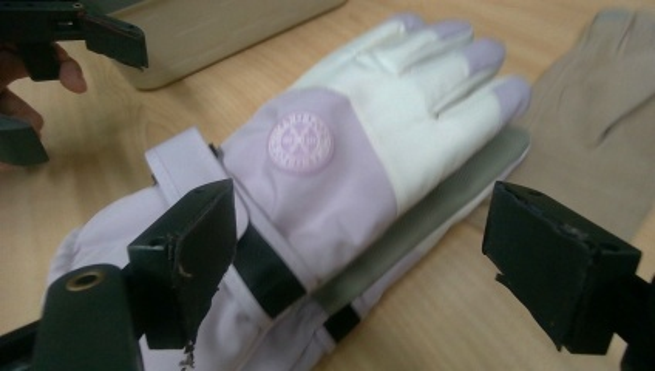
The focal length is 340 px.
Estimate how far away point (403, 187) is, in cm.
14.2
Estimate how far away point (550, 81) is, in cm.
24.6
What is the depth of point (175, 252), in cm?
6.4
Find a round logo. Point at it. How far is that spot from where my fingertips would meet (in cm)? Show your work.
Where the fingertips would meet: at (353, 204), depth ≈ 11.2 cm
Round logo: at (302, 142), depth ≈ 14.4 cm
Ahead = object depth − fingertip depth = 14.4 − 11.2 = 3.2 cm
Right of the fingertips ≈ -1.9 cm
Down from the fingertips ≈ -2.5 cm
Total distance = √(ahead² + right² + down²) = √(3.2² + (-1.9)² + (-2.5)²) = 4.5 cm
